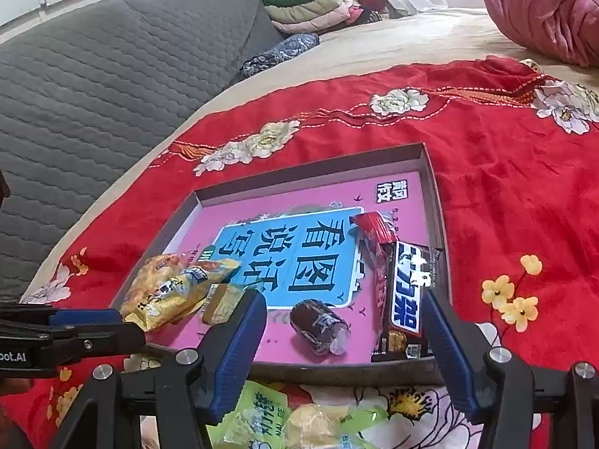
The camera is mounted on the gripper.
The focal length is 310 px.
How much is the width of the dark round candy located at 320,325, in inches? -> 0.9 in
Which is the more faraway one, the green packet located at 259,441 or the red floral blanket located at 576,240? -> the red floral blanket
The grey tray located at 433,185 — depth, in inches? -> 9.8 in
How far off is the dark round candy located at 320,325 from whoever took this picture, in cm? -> 17.2 cm
